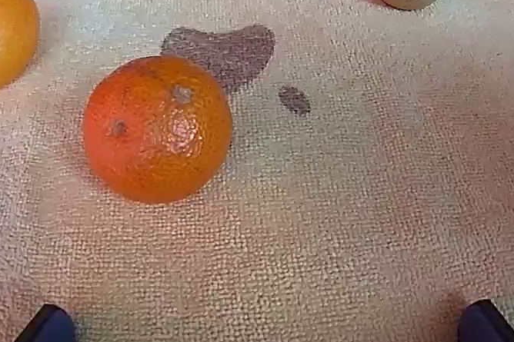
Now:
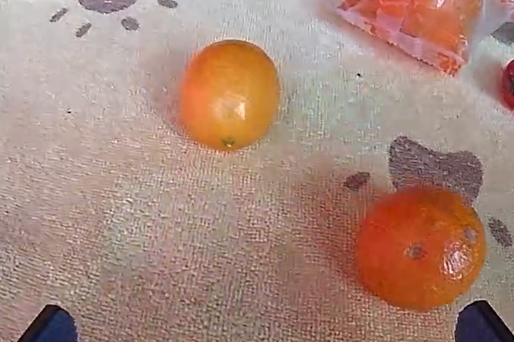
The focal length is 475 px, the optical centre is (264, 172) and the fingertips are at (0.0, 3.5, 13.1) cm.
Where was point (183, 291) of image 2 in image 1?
out of view
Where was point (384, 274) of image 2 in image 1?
[96, 164]
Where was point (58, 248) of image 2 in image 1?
out of view
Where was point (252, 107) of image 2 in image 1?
[7, 38]
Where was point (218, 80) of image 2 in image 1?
out of view
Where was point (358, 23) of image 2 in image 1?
out of view
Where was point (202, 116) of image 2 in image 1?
out of view
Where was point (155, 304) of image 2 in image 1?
out of view
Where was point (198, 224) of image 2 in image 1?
out of view
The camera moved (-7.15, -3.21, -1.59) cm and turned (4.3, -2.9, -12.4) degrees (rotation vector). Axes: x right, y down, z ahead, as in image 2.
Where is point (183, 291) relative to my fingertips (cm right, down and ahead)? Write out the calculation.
Match in image 1: out of view, so can't triangulate
Depth by eye ≈ 14.7 cm
Right of the camera = (x - centre x) · depth / focal length = (183 - 264) · 14.7 / 475 = -2.5 cm
Down from the camera = (y - centre y) · depth / focal length = (291 - 172) · 14.7 / 475 = 3.7 cm
From the fingertips = (right, down, depth) - fingertips = (-2.5, 3.7, 14.7) - (0.0, 3.5, 13.1) = (-2.5, 0.2, 1.6) cm
Between the fingers? no
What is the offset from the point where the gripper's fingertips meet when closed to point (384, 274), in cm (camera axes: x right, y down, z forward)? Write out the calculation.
Match in image 1: (96, 164)
Lens distortion: small
Without the rotation = (96, 164) rotated by (-4.3, 2.9, 12.4) degrees = (124, 167)
Shift in x = 124 - 384 = -260 px
Pixels from centre = 124 - 264 = -140 px
Depth = (focal length · move right - pixels from centre · move ahead) / shift = (475 · (-7.15) - (-140) · (-1.59)) / (-260) = (-3396.25 - 222.6) / (-260) = -3618.85 / (-260) = 13.9 cm
Right of the camera = (x - centre x) · depth / focal length = (384 - 264) · 13.9 / 475 = 3.5 cm
Down from the camera = (y - centre y) · depth / focal length = (274 - 172) · 13.9 / 475 = 3.0 cm
From the fingertips = (right, down, depth) - fingertips = (3.5, 3.0, 13.9) - (0.0, 3.5, 13.1) = (3.5, -0.5, 0.8) cm
Between the fingers? maybe
